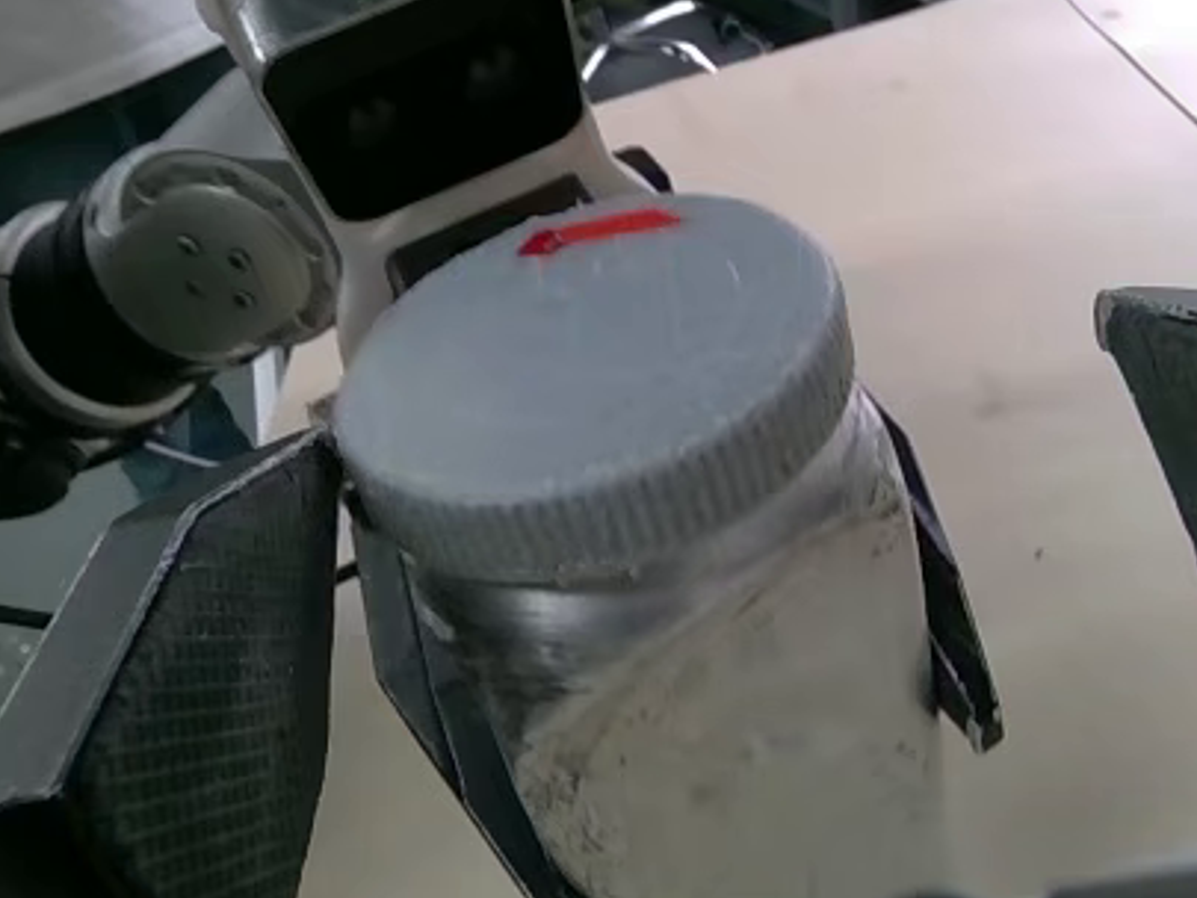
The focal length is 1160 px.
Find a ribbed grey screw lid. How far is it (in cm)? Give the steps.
Location: (628, 367)
Edges: (362, 490), (839, 282)
Span in the image = sqrt((839 - 362)**2 + (490 - 282)**2) = 520 px
Physical span ~ 4.4 cm
Depth = focal length * physical span / span in the image = 1160 * 4.4 / 520 = 9.8 cm
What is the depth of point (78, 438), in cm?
31.0
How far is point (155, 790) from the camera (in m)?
0.07
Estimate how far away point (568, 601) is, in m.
0.10
